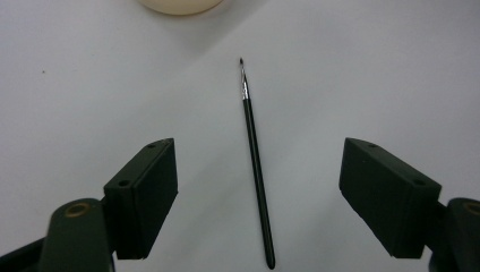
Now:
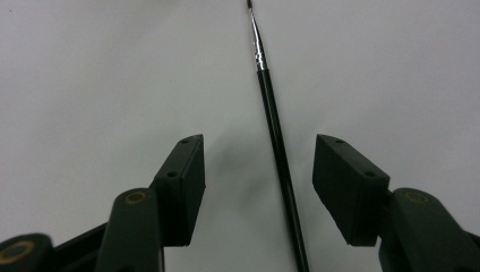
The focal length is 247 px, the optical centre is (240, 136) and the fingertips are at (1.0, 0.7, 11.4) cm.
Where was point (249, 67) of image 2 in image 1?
[238, 98]
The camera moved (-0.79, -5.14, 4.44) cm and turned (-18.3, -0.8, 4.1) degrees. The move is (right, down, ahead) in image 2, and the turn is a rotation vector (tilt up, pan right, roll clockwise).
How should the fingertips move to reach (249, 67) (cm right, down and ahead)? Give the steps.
In image 1: (238, 98)
Lens distortion: small
Without the rotation = (238, 98) rotated by (18.3, 0.8, -4.1) degrees = (235, 10)
Parallax in y = 10 - 67 = -57 px
Pixels from centre = 10 - 136 = -126 px
Depth = (focal length · move down - pixels from centre · move ahead) / parallax = (247 · (-5.14) - (-126) · 4.44) / (-57) = (-1269.58 - (-559.44)) / (-57) = -710.14 / (-57) = 12.5 cm
Right of the camera = (x - centre x) · depth / focal length = (249 - 240) · 12.5 / 247 = 0.5 cm
Down from the camera = (y - centre y) · depth / focal length = (67 - 136) · 12.5 / 247 = -3.5 cm
From the fingertips = (right, down, depth) - fingertips = (0.5, -3.5, 12.5) - (1.0, 0.7, 11.4) = (-0.5, -4.2, 1.1) cm
Is that point where the fingertips would close? no
